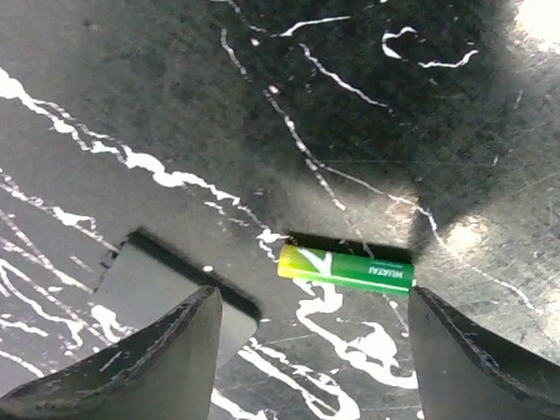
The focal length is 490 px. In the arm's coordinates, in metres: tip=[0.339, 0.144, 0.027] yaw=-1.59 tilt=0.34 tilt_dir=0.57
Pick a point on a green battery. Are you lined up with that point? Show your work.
Green battery: at (345, 270)
Spot straight below the gripper: (321, 286)
Offset right in the image ≈ 0.007 m
Offset up in the image ≈ 0.006 m
Image right, in the arm's axes = (cos(yaw), sin(yaw)) = (cos(-1.59), sin(-1.59)) = (-0.019, -1.000)
Image up, in the arm's axes = (-sin(yaw), cos(yaw)) = (1.000, -0.019)
Move = offset right * image right + offset up * image up = 0.007 * (-0.019, -1.000) + 0.006 * (1.000, -0.019) = (0.006, -0.007) m
Goal = tip + move = (0.339, 0.144) + (0.006, -0.007) = (0.345, 0.137) m
Length of the move = sqrt(0.006^2 + (-0.007)^2) = 0.009 m
Lined up (within 0.02 m)? 0.009 < 0.02, so yes
